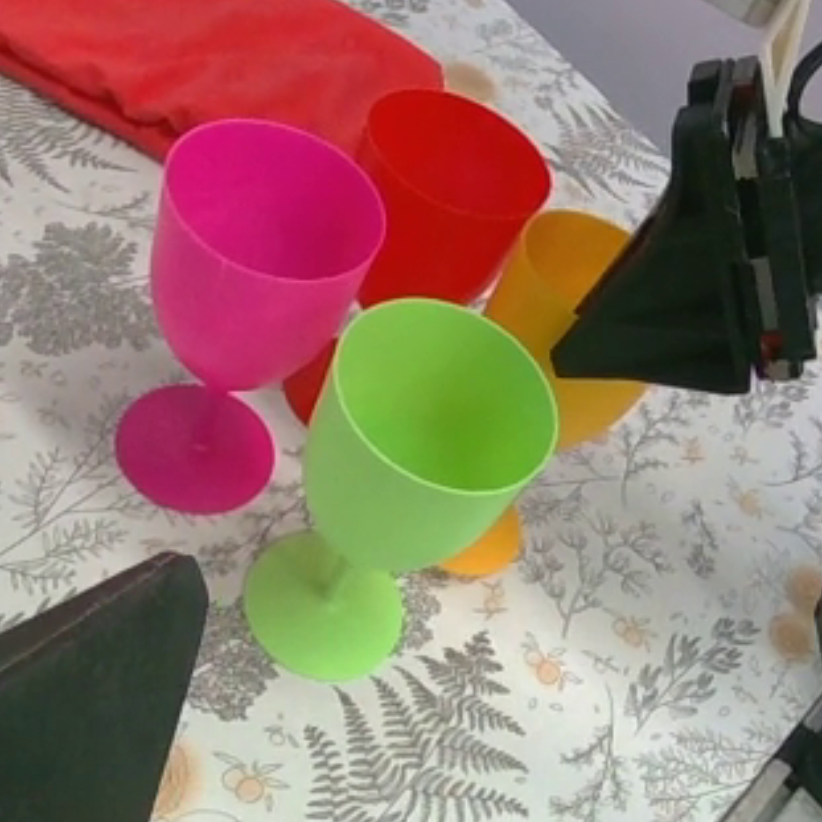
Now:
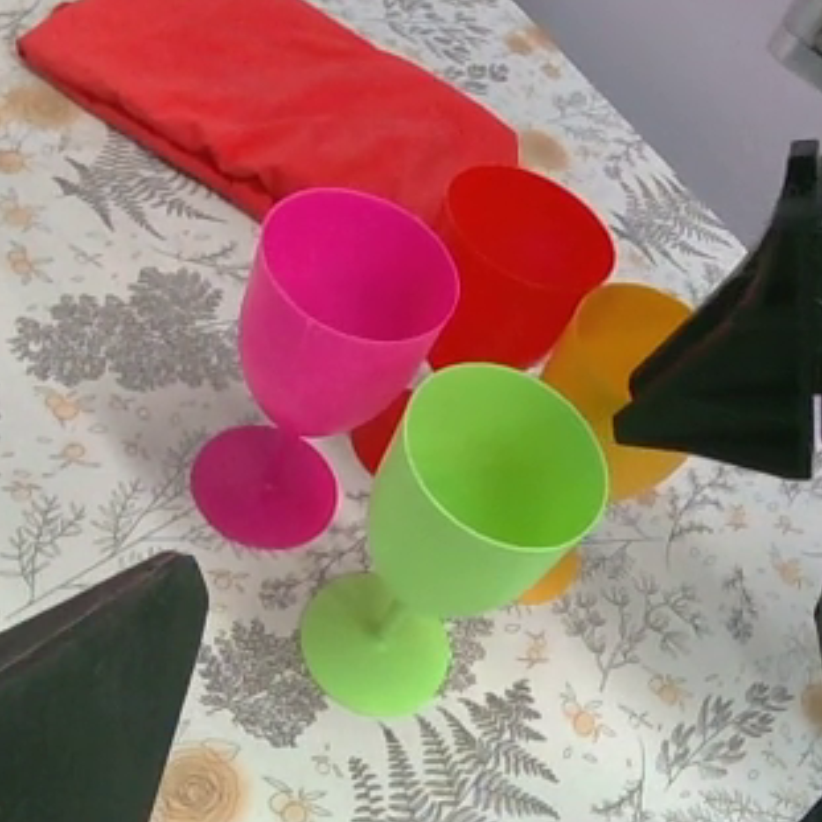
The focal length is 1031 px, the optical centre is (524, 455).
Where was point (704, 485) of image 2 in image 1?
[656, 419]
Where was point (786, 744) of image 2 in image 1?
[755, 677]
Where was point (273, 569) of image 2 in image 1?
[210, 535]
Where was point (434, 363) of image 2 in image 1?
[364, 301]
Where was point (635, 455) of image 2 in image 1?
[580, 388]
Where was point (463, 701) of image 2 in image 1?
[421, 658]
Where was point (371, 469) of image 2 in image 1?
[305, 420]
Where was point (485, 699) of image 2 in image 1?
[443, 654]
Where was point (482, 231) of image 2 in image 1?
[408, 162]
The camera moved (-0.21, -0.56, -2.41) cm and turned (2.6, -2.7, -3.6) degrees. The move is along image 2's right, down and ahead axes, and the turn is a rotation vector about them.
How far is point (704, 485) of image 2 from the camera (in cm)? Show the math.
Match in image 1: (656, 419)
Lens distortion: small
Without the rotation = (656, 419) rotated by (-2.6, 2.7, 3.6) degrees = (706, 476)
Parallax in y = 476 - 485 = -9 px, too small to triangulate
Depth by eye ~ 66.5 cm
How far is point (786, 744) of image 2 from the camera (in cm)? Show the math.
Match in image 1: (755, 677)
Lens distortion: small
Without the rotation = (755, 677) rotated by (-2.6, 2.7, 3.6) degrees = (793, 745)
Parallax in x = 793 - 786 = 7 px, too small to triangulate
Depth by eye ~ 57.0 cm
